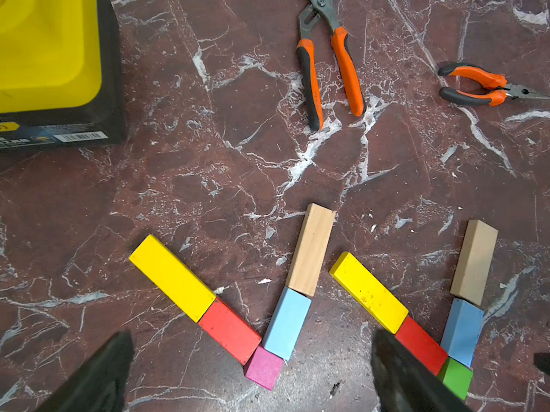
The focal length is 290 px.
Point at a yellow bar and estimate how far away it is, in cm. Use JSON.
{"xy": [348, 271], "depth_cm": 31.3}
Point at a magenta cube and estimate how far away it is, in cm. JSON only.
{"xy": [263, 366], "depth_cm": 28.3}
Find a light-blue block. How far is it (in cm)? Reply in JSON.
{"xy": [289, 317], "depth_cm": 29.5}
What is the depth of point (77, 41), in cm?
16.5
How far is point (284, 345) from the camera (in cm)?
29.0
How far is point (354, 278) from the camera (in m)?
0.313
